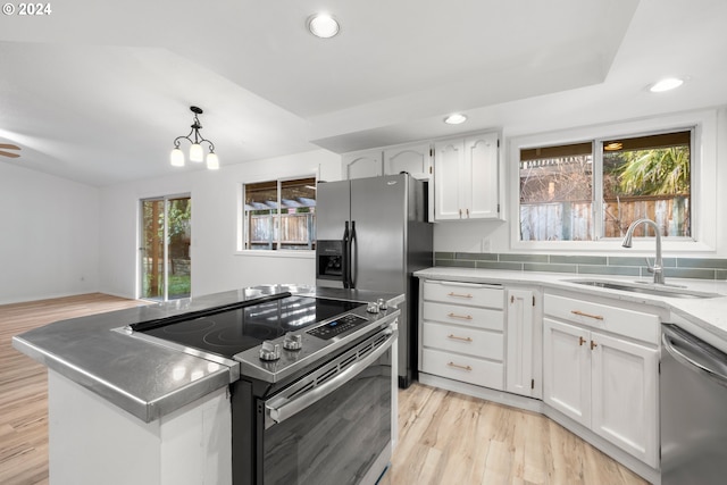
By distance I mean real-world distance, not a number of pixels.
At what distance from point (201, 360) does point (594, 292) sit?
2.01 m

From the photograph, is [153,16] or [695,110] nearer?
[153,16]

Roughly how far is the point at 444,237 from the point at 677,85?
1.86m

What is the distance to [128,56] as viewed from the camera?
270 cm

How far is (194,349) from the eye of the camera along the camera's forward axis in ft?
2.78

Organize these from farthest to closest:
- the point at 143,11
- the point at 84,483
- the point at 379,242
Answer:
the point at 379,242 → the point at 143,11 → the point at 84,483

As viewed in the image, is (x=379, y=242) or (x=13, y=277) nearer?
(x=379, y=242)

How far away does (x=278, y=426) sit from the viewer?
2.62 ft

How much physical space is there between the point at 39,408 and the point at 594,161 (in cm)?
465

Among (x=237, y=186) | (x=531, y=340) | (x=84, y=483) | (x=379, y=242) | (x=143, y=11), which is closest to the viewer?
(x=84, y=483)

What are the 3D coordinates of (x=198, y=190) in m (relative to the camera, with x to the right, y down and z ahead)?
(-2.75, -0.87, 5.21)

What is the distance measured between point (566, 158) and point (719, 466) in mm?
2356

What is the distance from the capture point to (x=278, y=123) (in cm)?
347

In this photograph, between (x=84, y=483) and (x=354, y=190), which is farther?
(x=354, y=190)

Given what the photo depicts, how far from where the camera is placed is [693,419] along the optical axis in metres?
1.14

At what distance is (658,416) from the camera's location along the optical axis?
1.53 meters

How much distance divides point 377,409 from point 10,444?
224cm

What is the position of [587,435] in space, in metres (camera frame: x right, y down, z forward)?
(1.35, 1.16, 1.88)

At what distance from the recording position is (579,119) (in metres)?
2.43

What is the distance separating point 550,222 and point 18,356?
5.39m

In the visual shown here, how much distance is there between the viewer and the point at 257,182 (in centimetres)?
461

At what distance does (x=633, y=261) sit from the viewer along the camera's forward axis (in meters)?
2.38

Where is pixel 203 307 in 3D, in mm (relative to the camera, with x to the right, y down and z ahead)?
(-695, 282, 1363)
